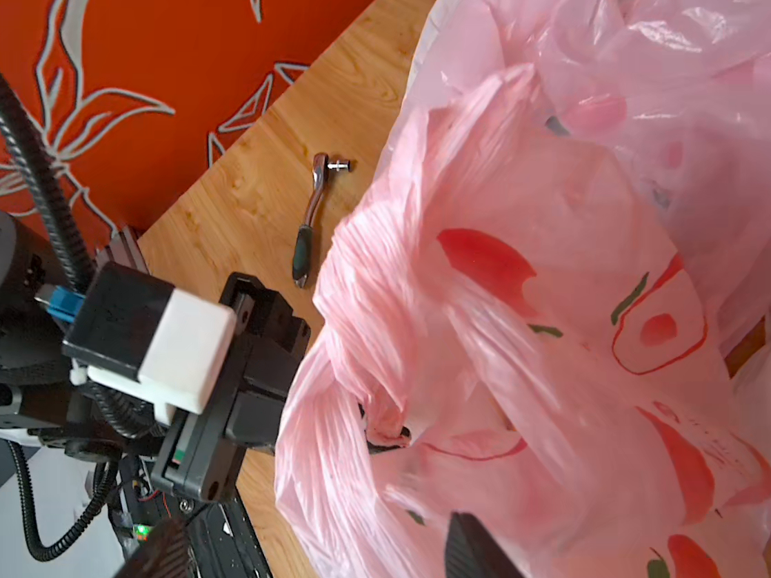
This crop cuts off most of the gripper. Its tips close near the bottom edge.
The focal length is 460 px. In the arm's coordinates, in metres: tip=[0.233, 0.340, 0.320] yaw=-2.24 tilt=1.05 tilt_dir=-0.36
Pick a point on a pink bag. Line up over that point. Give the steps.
Pink bag: pixel (526, 332)
Spot straight below the gripper: (397, 546)
Offset right in the picture ≈ 0.045 m
Offset up in the picture ≈ 0.056 m
Picture right, in the arm's axes = (cos(yaw), sin(yaw)) = (cos(-2.24), sin(-2.24)) = (-0.620, -0.784)
Picture up, in the arm's axes = (-sin(yaw), cos(yaw)) = (0.784, -0.620)
Move = offset right × picture right + offset up × picture up = 0.045 × (-0.620, -0.784) + 0.056 × (0.784, -0.620) = (0.016, -0.070) m
Goal = tip + move = (0.233, 0.340) + (0.016, -0.070) = (0.249, 0.270) m
Length of the move = √(0.016² + (-0.070)²) = 0.072 m
Lined up before the move (within 0.02 m)? 0.072 ≥ 0.02, so no
